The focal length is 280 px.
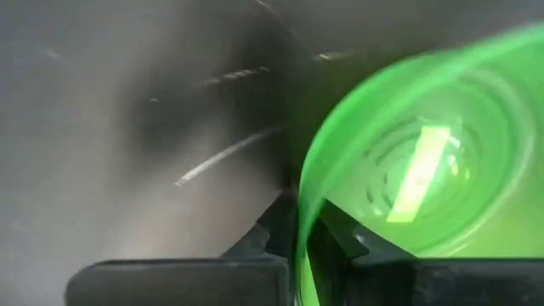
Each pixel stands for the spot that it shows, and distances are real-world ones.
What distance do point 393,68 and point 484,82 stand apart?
3.4cm

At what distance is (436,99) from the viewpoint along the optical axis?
0.098 meters

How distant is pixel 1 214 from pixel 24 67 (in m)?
0.062

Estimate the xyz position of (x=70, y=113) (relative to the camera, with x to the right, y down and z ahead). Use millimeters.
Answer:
(-71, -15, 95)

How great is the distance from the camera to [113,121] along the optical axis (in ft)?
0.319

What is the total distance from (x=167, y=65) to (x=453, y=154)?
11.1cm

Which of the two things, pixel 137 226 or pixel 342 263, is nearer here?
pixel 342 263

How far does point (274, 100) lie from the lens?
0.321 feet

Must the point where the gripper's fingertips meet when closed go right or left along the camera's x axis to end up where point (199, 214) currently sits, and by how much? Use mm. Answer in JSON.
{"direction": "left", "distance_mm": 41}

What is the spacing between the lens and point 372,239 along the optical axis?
0.217 feet

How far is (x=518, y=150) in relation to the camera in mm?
111

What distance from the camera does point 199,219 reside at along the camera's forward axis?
11.5 centimetres

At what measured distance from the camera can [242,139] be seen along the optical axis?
0.103m

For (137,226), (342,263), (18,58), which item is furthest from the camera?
(137,226)

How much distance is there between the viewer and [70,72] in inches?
3.54

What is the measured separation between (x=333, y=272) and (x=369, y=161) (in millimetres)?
51

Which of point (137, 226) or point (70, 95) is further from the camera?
point (137, 226)

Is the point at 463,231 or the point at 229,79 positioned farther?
the point at 463,231

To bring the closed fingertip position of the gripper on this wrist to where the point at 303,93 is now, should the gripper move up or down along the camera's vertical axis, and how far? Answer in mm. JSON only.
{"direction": "up", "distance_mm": 41}

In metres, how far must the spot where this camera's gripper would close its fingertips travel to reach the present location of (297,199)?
0.013

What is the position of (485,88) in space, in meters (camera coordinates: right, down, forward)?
(0.077, -0.024, 0.099)

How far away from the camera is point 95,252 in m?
0.118

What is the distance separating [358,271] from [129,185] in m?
0.092

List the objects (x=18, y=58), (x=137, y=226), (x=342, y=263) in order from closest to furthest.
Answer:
(x=342, y=263), (x=18, y=58), (x=137, y=226)

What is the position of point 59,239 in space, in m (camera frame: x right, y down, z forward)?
(-0.090, 0.035, 0.114)

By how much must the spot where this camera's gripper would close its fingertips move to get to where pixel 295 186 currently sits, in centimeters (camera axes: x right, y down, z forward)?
(-0.2, -0.6, 0.2)

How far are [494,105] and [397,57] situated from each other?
0.144 ft
